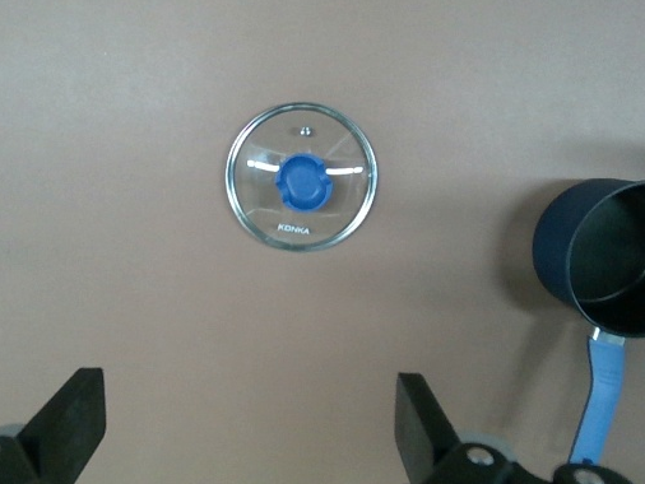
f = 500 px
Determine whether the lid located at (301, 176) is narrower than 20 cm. yes
